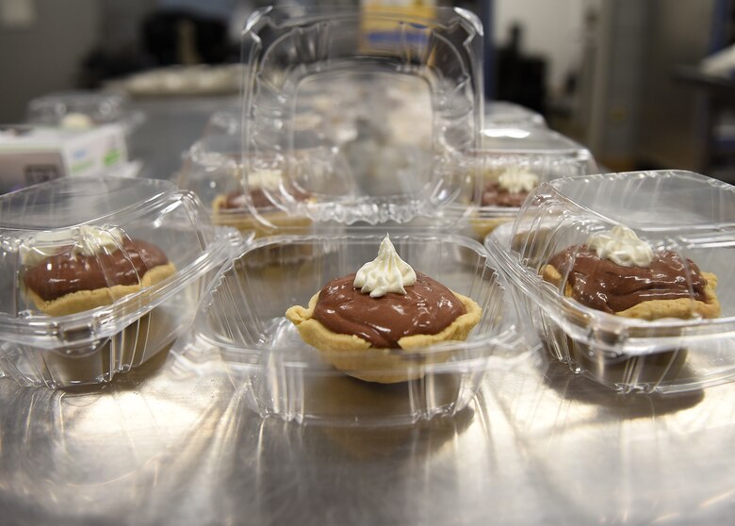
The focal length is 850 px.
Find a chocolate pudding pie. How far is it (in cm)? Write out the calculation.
Position in the image: (383, 319)
Edge pixels: (297, 326), (480, 309)
Apparent size = √((480 - 297)² + (326 - 309)²) = 184 px
True size ≈ 7.6 cm
Distance from the camera = focal length · true size / apparent size = 850 · 7.6 / 184 = 35.1 cm
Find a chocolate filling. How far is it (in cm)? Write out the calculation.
Position in the image: (628, 279)
Edge pixels: (548, 262), (705, 285)
Apparent size = √((705 - 548)² + (285 - 262)²) = 159 px
True size ≈ 6.6 cm
Distance from the camera = focal length · true size / apparent size = 850 · 6.6 / 159 = 35.3 cm
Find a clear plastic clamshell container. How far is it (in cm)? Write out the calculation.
Position in the image: (378, 370)
Edge pixels: (177, 345), (533, 336)
Apparent size = √((533 - 177)² + (345 - 336)²) = 356 px
True size ≈ 14.3 cm
Distance from the camera = focal length · true size / apparent size = 850 · 14.3 / 356 = 34.1 cm
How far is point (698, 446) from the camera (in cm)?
32.5
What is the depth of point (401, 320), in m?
0.347
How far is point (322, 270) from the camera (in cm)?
43.5
